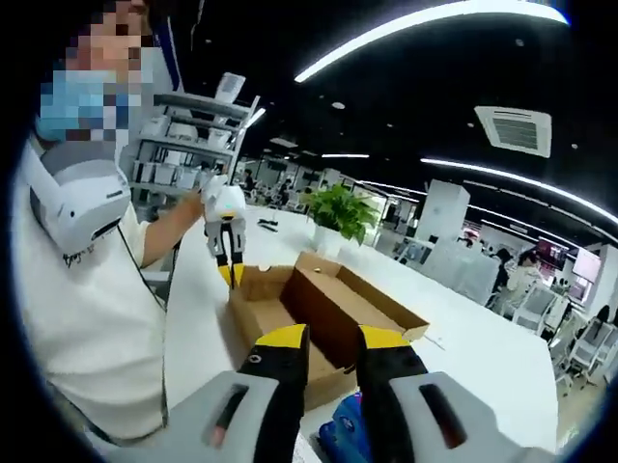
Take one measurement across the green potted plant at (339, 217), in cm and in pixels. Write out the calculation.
True size ≈ 26.3 cm
Opposite edges: (316, 226), (369, 207)
Size in the image = √((369 − 316)² + (226 − 207)²) = 56 px
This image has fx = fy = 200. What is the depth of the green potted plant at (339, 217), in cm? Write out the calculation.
Depth = focal length × true size / size in the image = 200 × 26.3 / 56 = 93.9 cm
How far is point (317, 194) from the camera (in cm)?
95.3
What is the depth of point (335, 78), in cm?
224.3
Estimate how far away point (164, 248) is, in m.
0.359
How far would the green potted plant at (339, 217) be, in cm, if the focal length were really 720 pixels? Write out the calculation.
Depth = focal length × true size / size in the image = 720 × 26.3 / 56 = 338.1 cm
